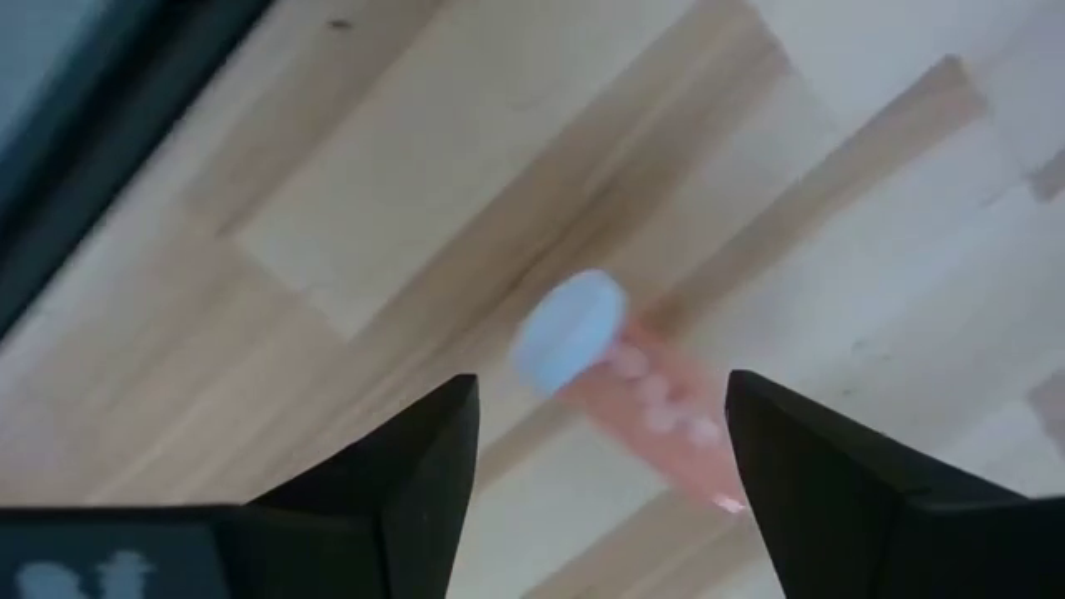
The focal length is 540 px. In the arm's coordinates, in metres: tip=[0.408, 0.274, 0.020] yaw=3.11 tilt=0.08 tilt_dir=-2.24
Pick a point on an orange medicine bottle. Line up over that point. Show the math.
Orange medicine bottle: at (641, 391)
Spot straight below the gripper: (585, 365)
Gap right in the image ≈ 0.016 m
Gap up in the image ≈ -0.011 m
Image right, in the arm's axes = (cos(yaw), sin(yaw)) = (cos(3.11), sin(3.11)) = (-1.000, 0.032)
Image up, in the arm's axes = (-sin(yaw), cos(yaw)) = (-0.032, -1.000)
Move = gap right × image right + gap up × image up = 0.016 × (-1.000, 0.032) + (-0.011) × (-0.032, -1.000) = (-0.016, 0.012) m
New position = tip + move = (0.408, 0.274) + (-0.016, 0.012) = (0.392, 0.286) m
Length of the move = √((-0.016)² + 0.012²) = 0.02000 m
Already lined up (within 0.02 m)? 0.02000 ≥ 0.02, so no
